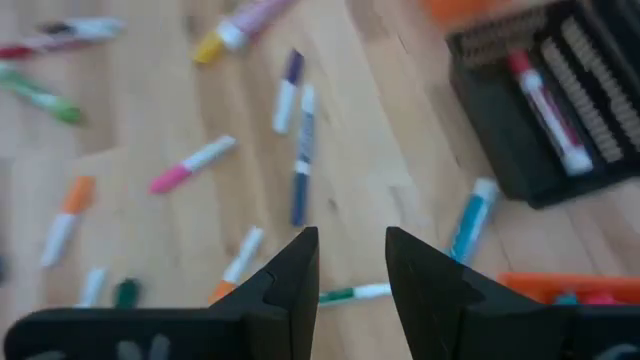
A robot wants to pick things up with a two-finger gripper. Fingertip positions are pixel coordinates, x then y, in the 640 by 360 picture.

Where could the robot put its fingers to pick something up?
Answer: [[228, 253], [257, 271]]

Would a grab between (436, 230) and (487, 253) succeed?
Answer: Yes

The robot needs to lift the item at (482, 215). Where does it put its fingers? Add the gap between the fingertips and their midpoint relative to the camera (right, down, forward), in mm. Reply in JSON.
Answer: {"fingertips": [[440, 222], [488, 249]], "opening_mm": 42, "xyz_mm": [118, 45, 268]}

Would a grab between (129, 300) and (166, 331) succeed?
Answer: No

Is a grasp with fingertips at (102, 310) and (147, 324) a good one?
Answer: No

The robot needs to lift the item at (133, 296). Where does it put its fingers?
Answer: [[112, 289], [150, 290]]

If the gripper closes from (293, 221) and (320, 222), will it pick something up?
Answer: No

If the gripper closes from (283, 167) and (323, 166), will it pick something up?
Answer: Yes

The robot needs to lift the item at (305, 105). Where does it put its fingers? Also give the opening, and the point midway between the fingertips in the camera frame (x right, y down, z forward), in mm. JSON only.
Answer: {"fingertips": [[280, 161], [326, 159]], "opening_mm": 43, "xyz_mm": [-16, -19, 300]}

